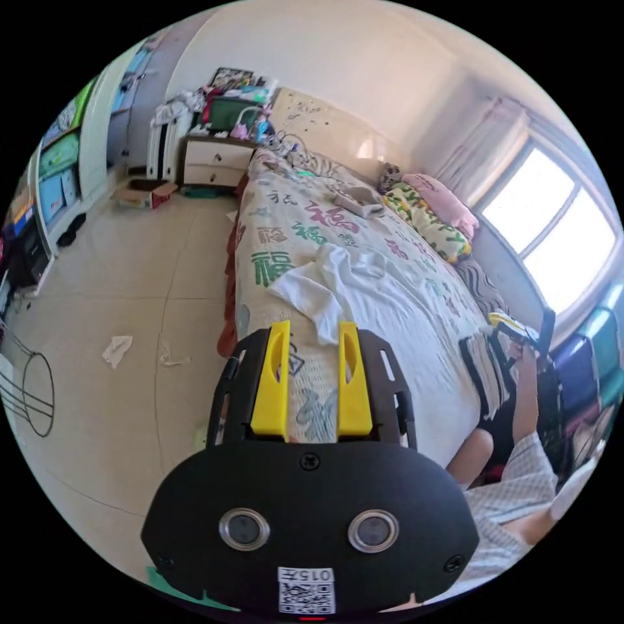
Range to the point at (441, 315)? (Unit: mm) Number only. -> 649
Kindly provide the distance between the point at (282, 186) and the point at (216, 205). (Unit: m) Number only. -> 0.935
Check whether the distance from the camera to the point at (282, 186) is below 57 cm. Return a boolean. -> False
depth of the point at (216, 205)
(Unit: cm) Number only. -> 124.7
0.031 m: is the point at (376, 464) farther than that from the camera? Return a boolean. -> True
